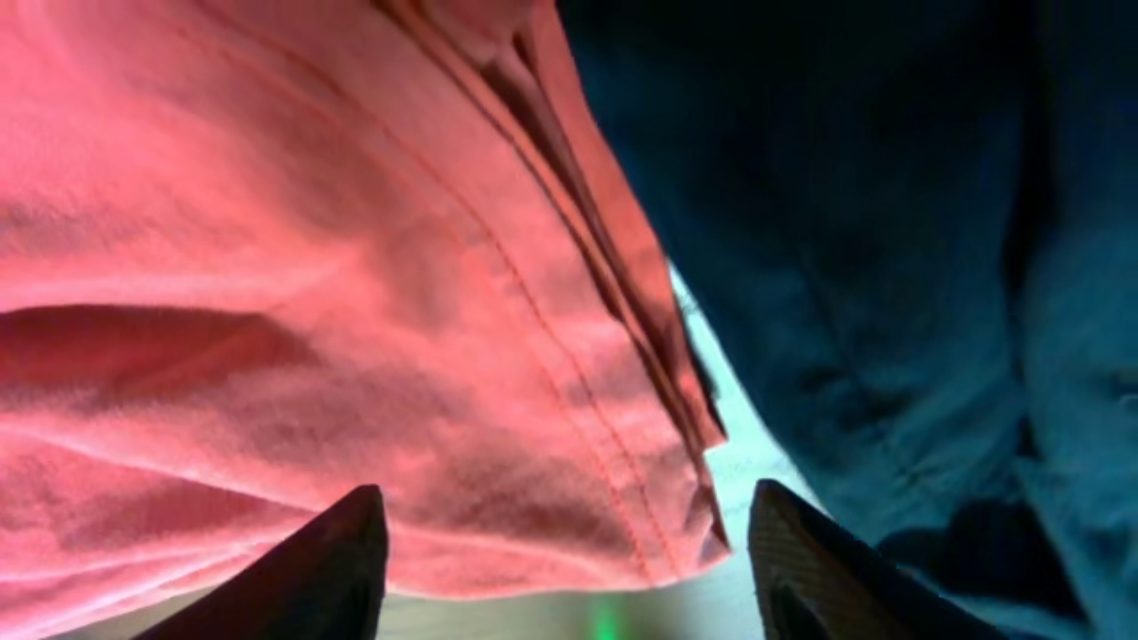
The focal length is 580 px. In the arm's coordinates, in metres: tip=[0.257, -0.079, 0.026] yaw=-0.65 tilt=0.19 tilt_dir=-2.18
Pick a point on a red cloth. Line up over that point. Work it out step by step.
Red cloth: pixel (338, 301)
Going straight down, the gripper lands at: (562, 406)
Gap right in the picture ≈ -0.043 m
Gap up in the picture ≈ 0.022 m
Picture right, in the arm's axes = (cos(yaw), sin(yaw)) = (cos(-0.65), sin(-0.65)) = (0.796, -0.605)
Picture up, in the arm's axes = (-sin(yaw), cos(yaw)) = (0.605, 0.796)
Move = gap right × picture right + gap up × picture up = -0.043 × (0.796, -0.605) + 0.022 × (0.605, 0.796) = (-0.021, 0.044) m
Target = tip + move = (0.257, -0.079) + (-0.021, 0.044) = (0.236, -0.035) m
Distance to move = √((-0.021)² + 0.044²) = 0.049 m
Lined up to begin with (within 0.02 m)? 0.049 ≥ 0.02, so no
